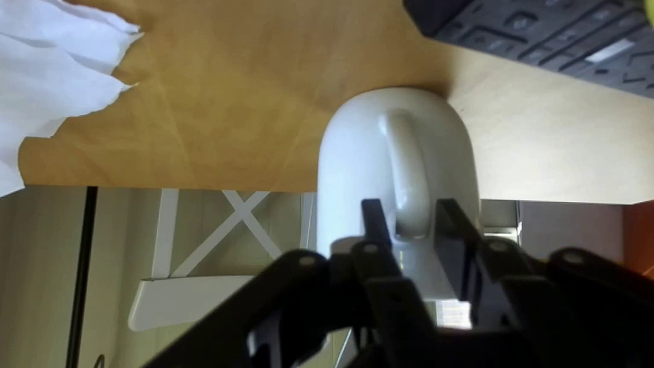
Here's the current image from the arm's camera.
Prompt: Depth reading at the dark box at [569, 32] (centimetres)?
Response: approximately 13.0 cm

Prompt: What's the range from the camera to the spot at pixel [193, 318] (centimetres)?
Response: approximately 89.4 cm

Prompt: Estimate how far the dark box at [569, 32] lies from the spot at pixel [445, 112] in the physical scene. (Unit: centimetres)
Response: approximately 7.5 cm

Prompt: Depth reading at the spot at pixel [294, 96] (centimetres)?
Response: approximately 22.1 cm

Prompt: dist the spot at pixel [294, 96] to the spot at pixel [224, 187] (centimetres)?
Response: approximately 22.4 cm

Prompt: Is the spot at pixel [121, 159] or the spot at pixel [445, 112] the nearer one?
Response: the spot at pixel [445, 112]

